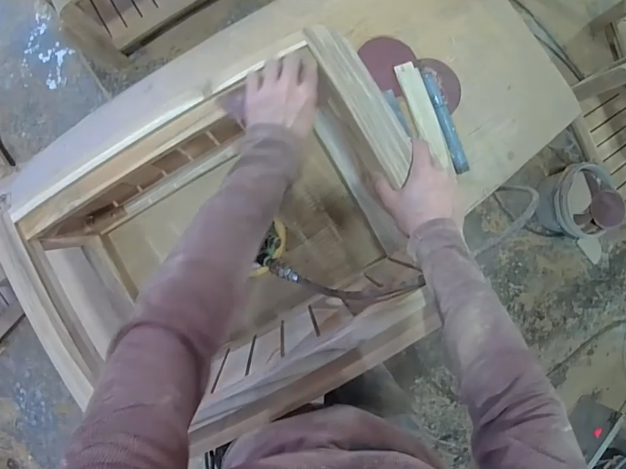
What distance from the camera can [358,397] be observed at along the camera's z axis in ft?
2.226

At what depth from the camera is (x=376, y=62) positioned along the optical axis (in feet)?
2.550

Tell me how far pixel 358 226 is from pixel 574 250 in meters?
0.952

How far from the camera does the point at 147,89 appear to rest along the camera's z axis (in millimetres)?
794

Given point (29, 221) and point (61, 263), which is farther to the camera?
point (61, 263)

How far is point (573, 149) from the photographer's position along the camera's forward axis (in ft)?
4.036

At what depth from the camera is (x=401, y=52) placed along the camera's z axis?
79.2cm

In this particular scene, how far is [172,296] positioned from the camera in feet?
1.100

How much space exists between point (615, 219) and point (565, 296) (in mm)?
314

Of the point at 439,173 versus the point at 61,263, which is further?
the point at 61,263

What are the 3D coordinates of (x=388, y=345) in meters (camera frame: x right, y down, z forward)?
(0.090, 0.132, 0.521)

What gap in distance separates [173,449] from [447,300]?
286 millimetres

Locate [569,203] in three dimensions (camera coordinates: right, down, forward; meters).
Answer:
(0.715, -0.077, 1.106)

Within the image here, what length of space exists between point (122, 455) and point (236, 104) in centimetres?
37.3

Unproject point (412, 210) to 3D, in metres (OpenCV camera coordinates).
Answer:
(0.106, -0.025, 0.471)

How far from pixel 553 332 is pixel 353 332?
1.137m

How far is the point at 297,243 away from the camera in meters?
0.795

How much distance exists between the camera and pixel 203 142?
0.722m

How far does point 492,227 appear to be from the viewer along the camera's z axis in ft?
4.184

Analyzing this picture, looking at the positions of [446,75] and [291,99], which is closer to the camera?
[291,99]

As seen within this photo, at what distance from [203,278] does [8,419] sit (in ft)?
4.760
